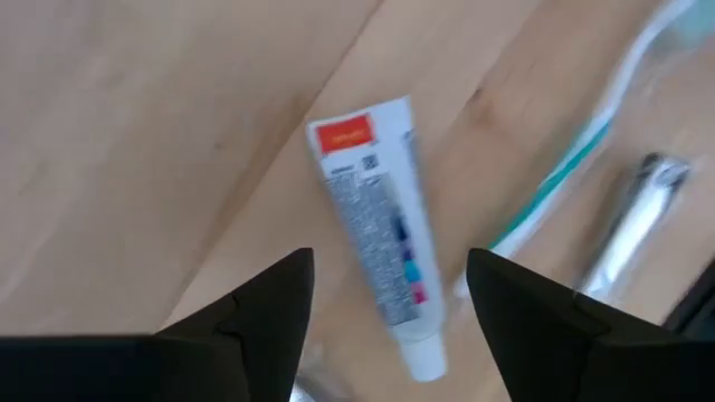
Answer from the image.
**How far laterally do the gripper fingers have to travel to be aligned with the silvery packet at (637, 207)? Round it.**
right: 10cm

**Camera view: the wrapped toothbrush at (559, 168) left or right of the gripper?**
right

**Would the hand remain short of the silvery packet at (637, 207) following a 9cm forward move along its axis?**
nope

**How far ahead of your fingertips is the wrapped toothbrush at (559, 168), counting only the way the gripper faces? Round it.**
4cm

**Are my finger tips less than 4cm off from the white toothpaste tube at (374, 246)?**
yep

